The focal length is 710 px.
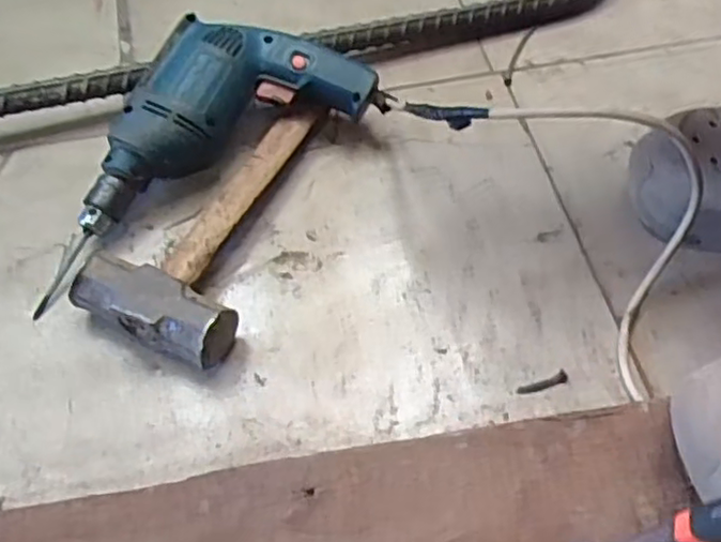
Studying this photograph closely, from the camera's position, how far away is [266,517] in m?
0.391

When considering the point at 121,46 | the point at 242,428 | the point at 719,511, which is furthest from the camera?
the point at 121,46

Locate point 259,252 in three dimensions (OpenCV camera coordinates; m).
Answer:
(-0.083, -0.015, 0.584)

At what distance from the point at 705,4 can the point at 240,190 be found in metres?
0.544

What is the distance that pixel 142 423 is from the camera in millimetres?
505

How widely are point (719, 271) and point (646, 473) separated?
0.800 feet

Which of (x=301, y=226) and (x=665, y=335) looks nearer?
(x=665, y=335)

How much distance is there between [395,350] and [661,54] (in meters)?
0.429

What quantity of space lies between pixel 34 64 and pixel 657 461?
2.201 feet

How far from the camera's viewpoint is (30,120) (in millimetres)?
639

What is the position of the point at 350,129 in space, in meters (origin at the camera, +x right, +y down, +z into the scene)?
(-0.009, -0.130, 0.652)

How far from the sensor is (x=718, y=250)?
57.9 centimetres

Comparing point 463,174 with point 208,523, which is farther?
point 463,174

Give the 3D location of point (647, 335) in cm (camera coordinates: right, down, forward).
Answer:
(22.0, 5.0, 54.3)

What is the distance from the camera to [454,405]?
0.516 meters

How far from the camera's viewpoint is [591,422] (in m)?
0.421

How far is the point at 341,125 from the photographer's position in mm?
651

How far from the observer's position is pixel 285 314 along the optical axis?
55.4cm

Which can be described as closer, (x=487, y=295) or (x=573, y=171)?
(x=487, y=295)

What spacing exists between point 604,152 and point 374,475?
39.0 cm

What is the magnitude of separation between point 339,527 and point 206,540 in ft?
0.237

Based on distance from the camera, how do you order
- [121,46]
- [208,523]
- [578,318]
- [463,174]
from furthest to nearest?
[121,46] → [463,174] → [578,318] → [208,523]

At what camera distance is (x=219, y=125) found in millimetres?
606
